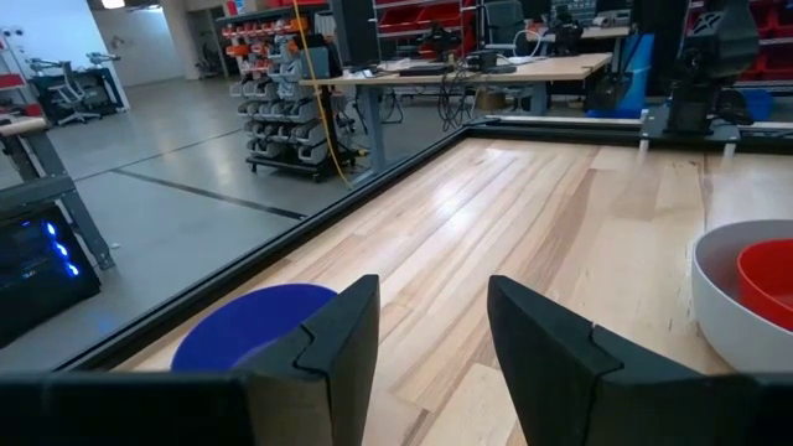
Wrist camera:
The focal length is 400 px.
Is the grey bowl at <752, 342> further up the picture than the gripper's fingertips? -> No.
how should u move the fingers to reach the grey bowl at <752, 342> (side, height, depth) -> You'd move 19.4 centimeters right, 8.6 centimeters down and 9.7 centimeters forward.
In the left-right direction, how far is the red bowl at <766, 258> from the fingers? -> Approximately 26.3 centimeters right.
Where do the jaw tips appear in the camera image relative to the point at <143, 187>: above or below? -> In the camera image, the jaw tips are below the point at <143, 187>.
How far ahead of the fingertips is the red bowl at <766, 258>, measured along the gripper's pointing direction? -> Roughly 17.6 centimeters ahead of the tips.
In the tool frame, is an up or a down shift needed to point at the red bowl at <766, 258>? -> To aim directly at the red bowl at <766, 258>, the end effector must shift, in its own frame, down.
